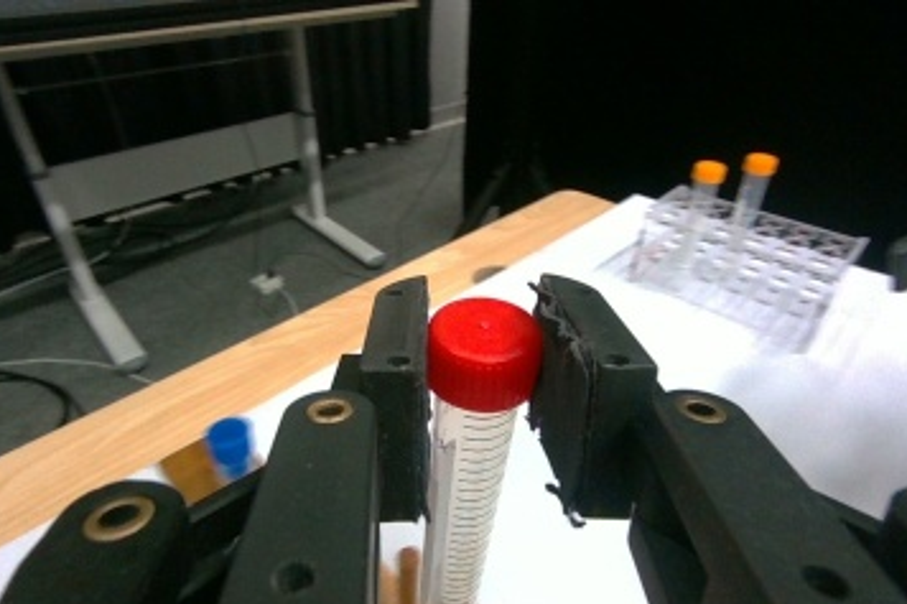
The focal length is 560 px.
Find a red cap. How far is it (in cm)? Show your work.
Location: (485, 342)
Edge pixels: (485, 299), (485, 411)
Size in pixels = 411 - 299 = 112 px
True size: about 2.0 cm
Depth = focal length * true size / size in pixels = 560 * 2.0 / 112 = 10.0 cm
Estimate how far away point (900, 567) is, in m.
0.06
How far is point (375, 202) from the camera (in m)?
2.14
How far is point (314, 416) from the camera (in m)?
0.07
